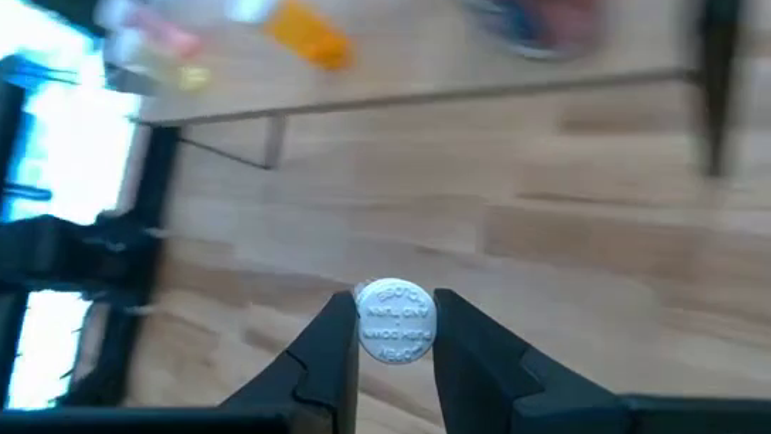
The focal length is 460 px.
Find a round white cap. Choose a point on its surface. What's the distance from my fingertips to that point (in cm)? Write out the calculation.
Where the fingertips would meet: pixel (396, 309), depth ≈ 10.9 cm
Round white cap: pixel (394, 321), depth ≈ 9.5 cm
Ahead = object depth − fingertip depth = 9.5 − 10.9 = -1.4 cm
Right of the fingertips ≈ -0.2 cm
Down from the fingertips ≈ 0.0 cm
Total distance = √(ahead² + right² + down²) = √((-1.4)² + (-0.2)² + 0.0²) = 1.4 cm
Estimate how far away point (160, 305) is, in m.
0.612
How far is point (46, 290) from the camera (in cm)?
56.1
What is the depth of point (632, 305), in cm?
28.0
